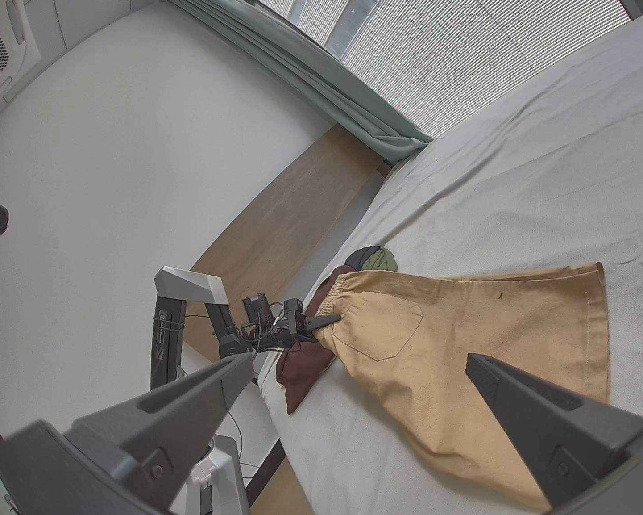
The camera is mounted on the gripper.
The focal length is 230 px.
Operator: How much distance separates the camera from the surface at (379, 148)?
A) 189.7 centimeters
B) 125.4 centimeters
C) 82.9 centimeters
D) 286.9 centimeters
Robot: B)
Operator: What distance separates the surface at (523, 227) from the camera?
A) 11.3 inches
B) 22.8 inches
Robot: A)
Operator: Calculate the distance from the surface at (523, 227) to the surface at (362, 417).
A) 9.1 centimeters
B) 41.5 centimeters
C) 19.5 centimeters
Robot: B)
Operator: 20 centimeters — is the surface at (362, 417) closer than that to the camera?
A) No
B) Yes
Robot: A)
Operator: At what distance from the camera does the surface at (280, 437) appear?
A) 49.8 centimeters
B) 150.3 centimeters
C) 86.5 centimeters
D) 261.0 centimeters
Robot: A)
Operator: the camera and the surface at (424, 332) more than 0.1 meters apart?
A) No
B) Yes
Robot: B)
